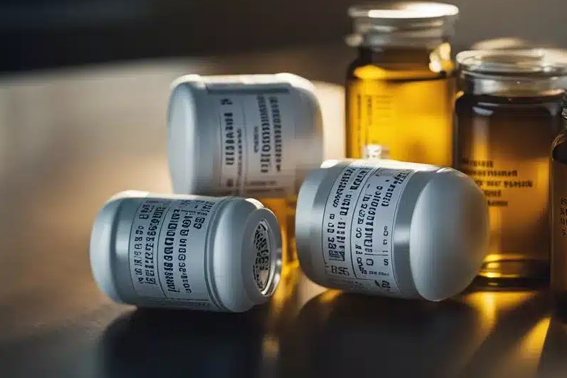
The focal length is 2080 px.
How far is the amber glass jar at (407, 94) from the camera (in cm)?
65.3
